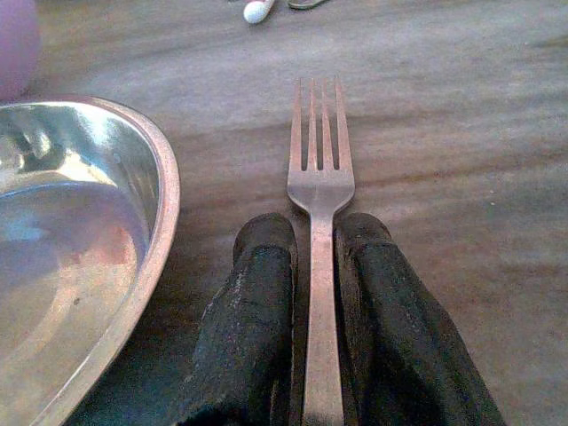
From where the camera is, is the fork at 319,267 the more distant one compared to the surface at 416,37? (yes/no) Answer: No
